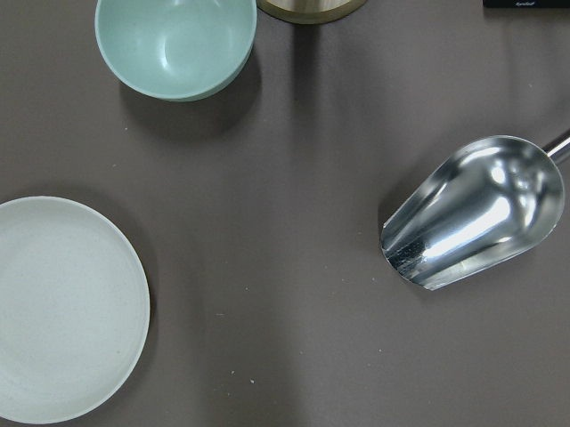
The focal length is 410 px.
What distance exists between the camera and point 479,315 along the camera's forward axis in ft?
1.186

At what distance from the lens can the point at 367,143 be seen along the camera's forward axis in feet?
1.234

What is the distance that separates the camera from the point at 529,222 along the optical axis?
1.100ft

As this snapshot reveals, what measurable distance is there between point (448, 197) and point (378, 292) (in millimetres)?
103

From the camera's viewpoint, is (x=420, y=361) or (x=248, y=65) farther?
(x=248, y=65)

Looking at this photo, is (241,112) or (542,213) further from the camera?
(241,112)

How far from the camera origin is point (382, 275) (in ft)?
1.209

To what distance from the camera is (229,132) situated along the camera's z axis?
0.384m

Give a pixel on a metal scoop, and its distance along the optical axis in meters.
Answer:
(473, 214), 0.343 meters

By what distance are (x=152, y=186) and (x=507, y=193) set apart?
12.23 inches

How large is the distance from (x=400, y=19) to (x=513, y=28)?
0.336ft

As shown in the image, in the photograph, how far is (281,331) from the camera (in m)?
0.371

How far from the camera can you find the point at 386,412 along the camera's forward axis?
0.361 meters

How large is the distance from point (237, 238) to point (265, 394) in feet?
0.465

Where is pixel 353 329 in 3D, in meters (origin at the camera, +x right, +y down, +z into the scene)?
(0.060, 0.105, 0.367)

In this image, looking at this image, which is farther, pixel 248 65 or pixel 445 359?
pixel 248 65

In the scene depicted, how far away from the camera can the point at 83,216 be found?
37.6 cm

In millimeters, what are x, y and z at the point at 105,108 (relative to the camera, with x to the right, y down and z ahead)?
(-172, -99, 393)
